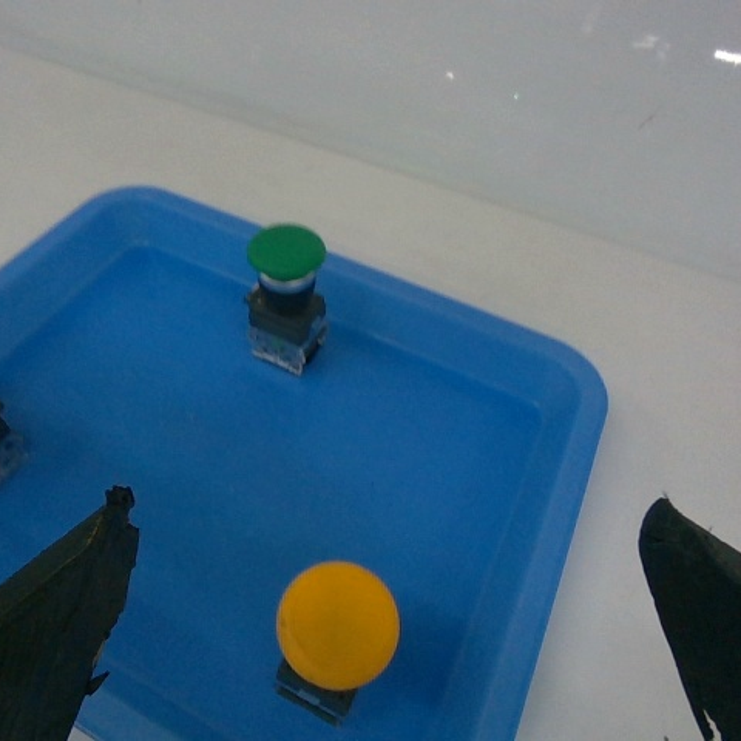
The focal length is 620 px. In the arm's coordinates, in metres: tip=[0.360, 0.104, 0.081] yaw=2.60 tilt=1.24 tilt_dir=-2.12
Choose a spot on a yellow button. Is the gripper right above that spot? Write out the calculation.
Yellow button: pixel (337, 625)
Where the gripper would land: (348, 698)
Offset right in the picture: about -0.004 m
Offset up in the picture: about 0.020 m
Picture right, in the arm's axes = (cos(yaw), sin(yaw)) = (cos(2.60), sin(2.60)) = (-0.857, 0.516)
Picture up, in the arm's axes = (-sin(yaw), cos(yaw)) = (-0.516, -0.857)
Move = offset right * picture right + offset up * picture up = -0.004 * (-0.857, 0.516) + 0.020 * (-0.516, -0.857) = (-0.007, -0.019) m
New position = tip + move = (0.360, 0.104) + (-0.007, -0.019) = (0.353, 0.085) m
Length of the move = sqrt((-0.007)^2 + (-0.019)^2) = 0.02025 m
Lined up (within 0.02 m)? 0.02025 >= 0.02, so no
